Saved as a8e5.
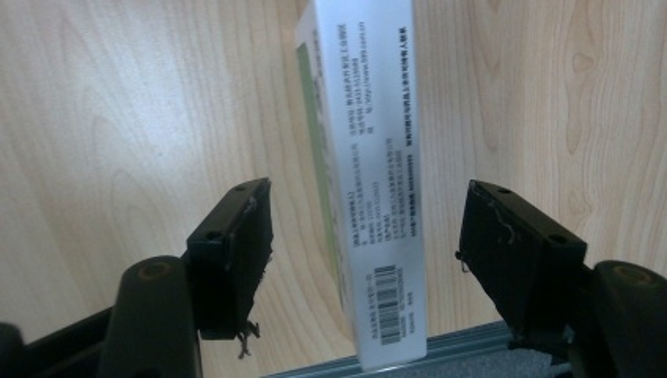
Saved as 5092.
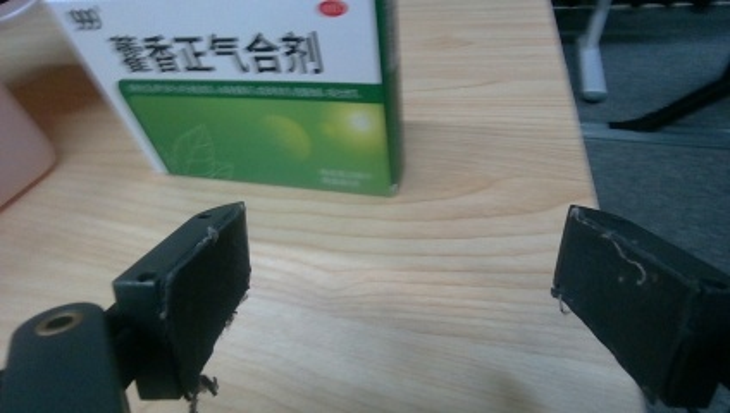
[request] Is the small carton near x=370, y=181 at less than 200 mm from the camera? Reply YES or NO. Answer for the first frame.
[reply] YES
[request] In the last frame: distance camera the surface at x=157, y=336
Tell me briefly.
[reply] Around 63 mm.
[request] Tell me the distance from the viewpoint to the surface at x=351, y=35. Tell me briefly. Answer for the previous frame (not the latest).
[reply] 98 mm from the camera.
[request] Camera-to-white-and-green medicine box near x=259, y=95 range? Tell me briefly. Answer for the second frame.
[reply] Looks like 160 mm.
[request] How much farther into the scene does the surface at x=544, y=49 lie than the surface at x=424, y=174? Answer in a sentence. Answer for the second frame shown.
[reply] The surface at x=544, y=49 is 92 mm farther back.
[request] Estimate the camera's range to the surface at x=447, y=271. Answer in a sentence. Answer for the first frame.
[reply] The surface at x=447, y=271 sits about 248 mm away.
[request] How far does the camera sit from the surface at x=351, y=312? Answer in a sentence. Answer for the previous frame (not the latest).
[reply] It's about 137 mm away.
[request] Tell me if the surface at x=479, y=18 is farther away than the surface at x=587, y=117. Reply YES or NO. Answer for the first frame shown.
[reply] NO
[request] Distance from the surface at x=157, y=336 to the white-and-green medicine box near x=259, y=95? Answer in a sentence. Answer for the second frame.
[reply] They're about 119 mm apart.
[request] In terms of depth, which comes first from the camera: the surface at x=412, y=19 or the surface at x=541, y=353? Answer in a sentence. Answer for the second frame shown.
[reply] The surface at x=541, y=353 is closer.
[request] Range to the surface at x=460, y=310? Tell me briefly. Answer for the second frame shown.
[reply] About 135 mm from the camera.
